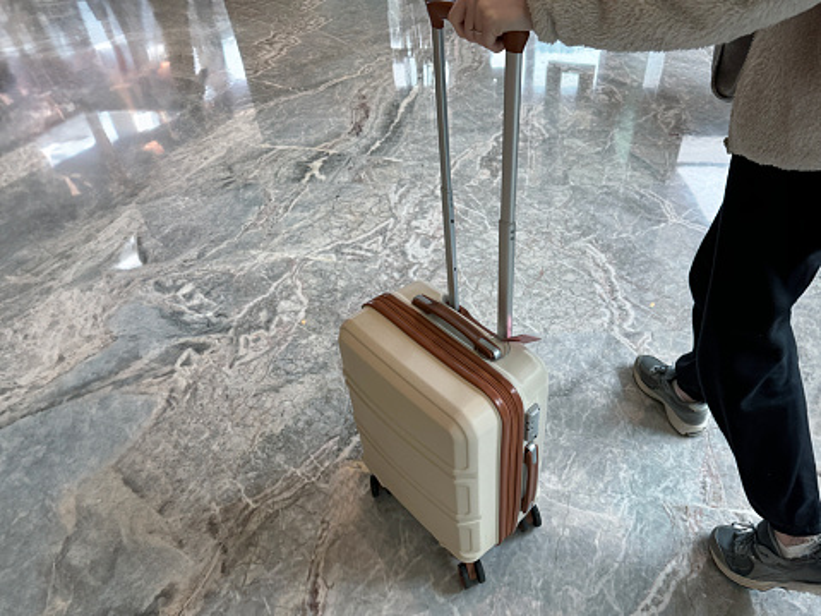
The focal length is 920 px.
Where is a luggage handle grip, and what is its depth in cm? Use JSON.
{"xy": [460, 326], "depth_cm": 163.3}
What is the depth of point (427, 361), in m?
1.59
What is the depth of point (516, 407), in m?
1.55
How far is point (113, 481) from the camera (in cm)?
213.2
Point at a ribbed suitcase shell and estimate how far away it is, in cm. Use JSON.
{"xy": [432, 428], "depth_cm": 155.1}
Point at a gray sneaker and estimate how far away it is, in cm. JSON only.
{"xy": [667, 395], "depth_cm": 214.1}
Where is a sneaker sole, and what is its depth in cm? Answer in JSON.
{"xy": [667, 409], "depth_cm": 214.9}
